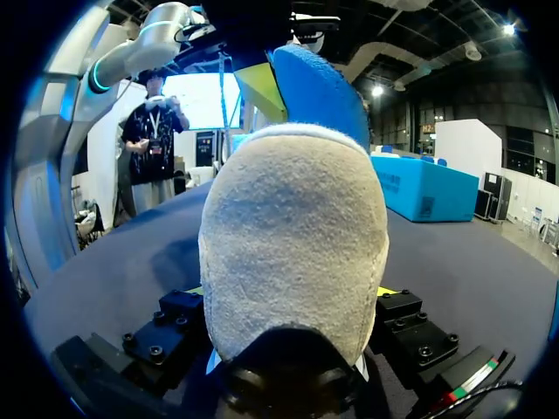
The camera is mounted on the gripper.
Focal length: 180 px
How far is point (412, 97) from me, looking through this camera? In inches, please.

About 178.6 in

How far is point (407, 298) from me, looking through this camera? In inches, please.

About 2.8 in

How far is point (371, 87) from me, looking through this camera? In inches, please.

About 194.3 in

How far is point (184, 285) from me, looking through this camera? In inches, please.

About 5.9 in

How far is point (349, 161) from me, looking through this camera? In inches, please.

About 2.2 in

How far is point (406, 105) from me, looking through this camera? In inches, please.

About 187.2 in

